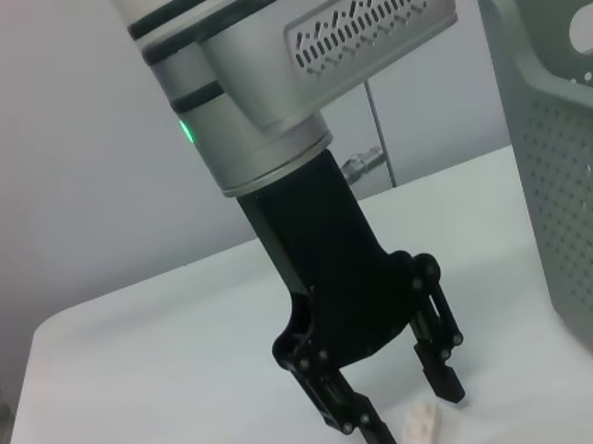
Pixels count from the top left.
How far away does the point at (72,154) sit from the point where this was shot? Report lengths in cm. Approximately 72.5 cm
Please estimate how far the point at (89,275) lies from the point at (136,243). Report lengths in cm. Approximately 5.2 cm
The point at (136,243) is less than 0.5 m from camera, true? No
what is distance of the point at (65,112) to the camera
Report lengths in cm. Approximately 71.3 cm
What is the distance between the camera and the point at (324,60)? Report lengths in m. Approximately 0.327 m
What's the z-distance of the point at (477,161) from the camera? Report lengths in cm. Approximately 72.8 cm
